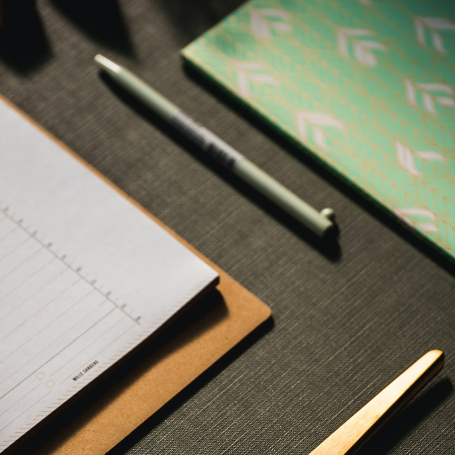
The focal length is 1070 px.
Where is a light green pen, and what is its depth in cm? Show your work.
Pixel: (223, 150)
Edges: (95, 58), (334, 234)
Apparent span = √((334 - 95)² + (234 - 58)²) = 297 px
Real span ≈ 12.7 cm
Distance from the camera = focal length × real span / apparent span = 1070 × 12.7 / 297 = 45.8 cm
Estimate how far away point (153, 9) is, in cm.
50.1
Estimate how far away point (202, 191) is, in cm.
45.8
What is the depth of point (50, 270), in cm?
42.9
